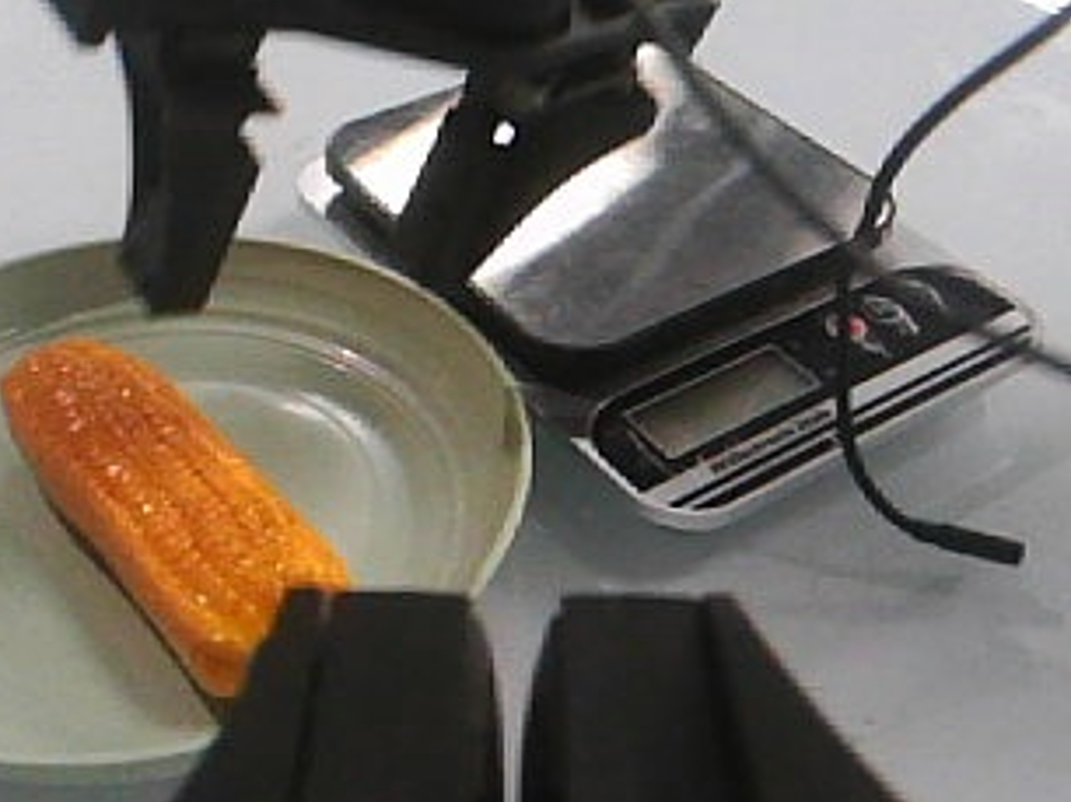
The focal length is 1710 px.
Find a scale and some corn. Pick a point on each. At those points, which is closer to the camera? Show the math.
Scale: pixel (659, 302), depth ≈ 47.3 cm
Corn: pixel (201, 537), depth ≈ 39.0 cm
Comparison: 39.0 < 47.3
Answer: corn
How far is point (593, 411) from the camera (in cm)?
45.4
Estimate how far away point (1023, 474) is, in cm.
47.5
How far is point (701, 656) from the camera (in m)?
0.104
